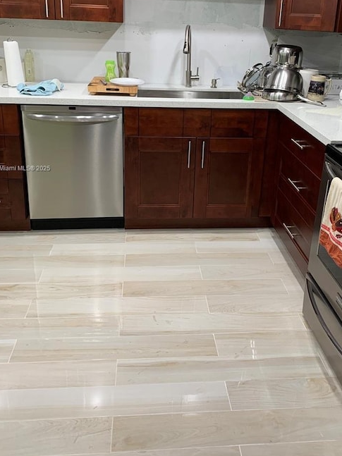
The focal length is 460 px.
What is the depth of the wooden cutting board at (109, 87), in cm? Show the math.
Opposite edges: (87, 85), (138, 87)
Physical size ≈ 33.2 cm
Apparent size = √((138 - 87)² + (87 - 85)²) = 51 px
Depth = focal length · physical size / apparent size = 460 · 33.2 / 51 = 299.5 cm
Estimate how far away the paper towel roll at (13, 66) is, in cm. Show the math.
Opposite edges: (11, 40), (16, 87)
Physical size ≈ 31.7 cm
Apparent size = √((16 - 11)² + (87 - 40)²) = 47 px
Depth = focal length · physical size / apparent size = 460 · 31.7 / 47 = 310.3 cm
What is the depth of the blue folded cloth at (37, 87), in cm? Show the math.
Opposite edges: (18, 92), (63, 85)
Physical size ≈ 28.9 cm
Apparent size = √((63 - 18)² + (92 - 85)²) = 46 px
Depth = focal length · physical size / apparent size = 460 · 28.9 / 46 = 289.0 cm
